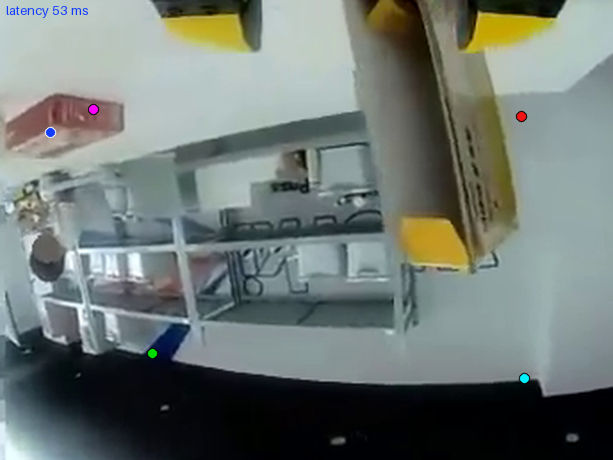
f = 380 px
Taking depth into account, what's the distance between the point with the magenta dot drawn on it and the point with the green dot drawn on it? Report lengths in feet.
11.7 ft
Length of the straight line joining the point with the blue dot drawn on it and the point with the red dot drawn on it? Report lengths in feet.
7.7 ft
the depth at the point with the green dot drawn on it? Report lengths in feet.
11.6 ft
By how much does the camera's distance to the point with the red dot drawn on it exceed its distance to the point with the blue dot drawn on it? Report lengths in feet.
5.0 ft
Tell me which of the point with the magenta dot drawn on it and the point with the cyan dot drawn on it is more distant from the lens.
the point with the cyan dot drawn on it
